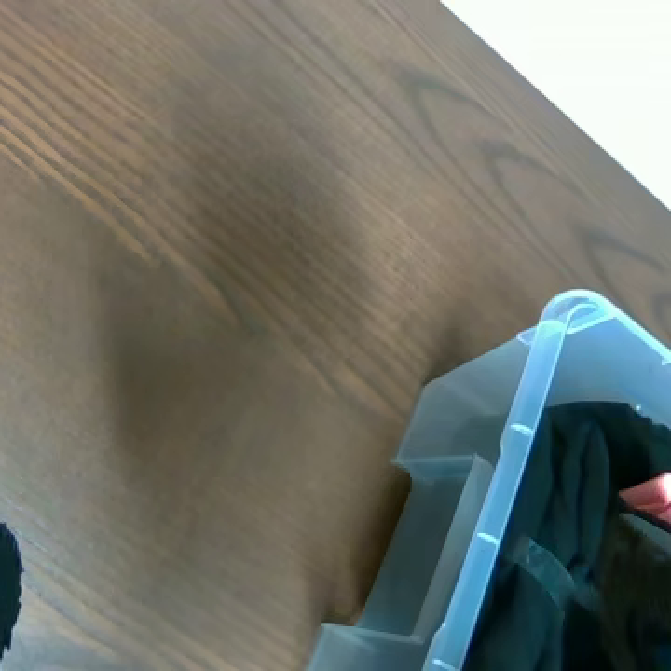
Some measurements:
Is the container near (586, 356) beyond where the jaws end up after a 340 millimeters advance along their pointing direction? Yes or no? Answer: No
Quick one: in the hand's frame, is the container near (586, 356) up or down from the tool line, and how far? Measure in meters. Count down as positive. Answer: 0.085
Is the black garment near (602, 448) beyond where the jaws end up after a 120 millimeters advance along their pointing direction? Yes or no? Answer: Yes
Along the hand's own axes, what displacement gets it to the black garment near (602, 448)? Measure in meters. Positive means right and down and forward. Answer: (0.162, 0.120, 0.188)
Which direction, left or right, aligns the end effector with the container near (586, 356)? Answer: right
